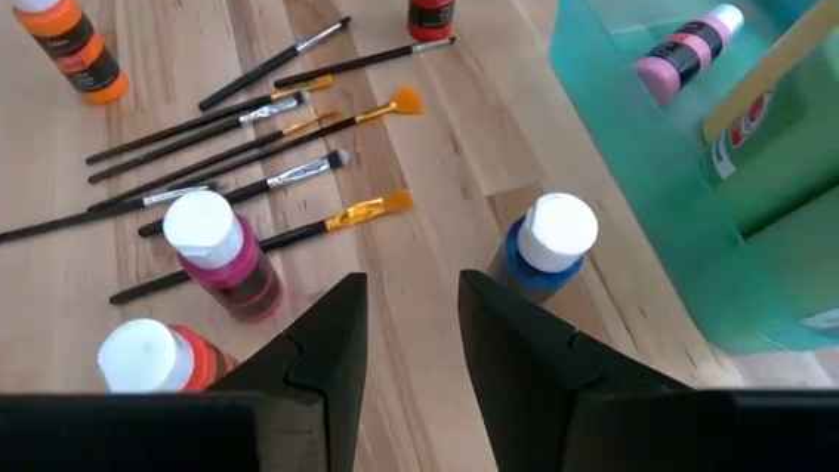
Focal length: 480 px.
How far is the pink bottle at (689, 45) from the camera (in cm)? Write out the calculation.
Real size ≈ 3.1 cm
Edges: (676, 30), (707, 66)
Size in pixels = √((707 − 676)² + (66 − 30)²) = 48 px
Distance = focal length × real size ÷ size in pixels = 480 × 3.1 ÷ 48 = 31.0 cm
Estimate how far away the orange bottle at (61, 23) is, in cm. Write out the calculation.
Real size ≈ 3.3 cm
Edges: (38, 42), (81, 7)
Size in pixels = √((81 − 38)² + (42 − 7)²) = 55 px
Distance = focal length × real size ÷ size in pixels = 480 × 3.3 ÷ 55 = 28.8 cm
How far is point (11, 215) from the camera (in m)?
0.299
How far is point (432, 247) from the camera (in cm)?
28.7
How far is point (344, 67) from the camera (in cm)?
34.9
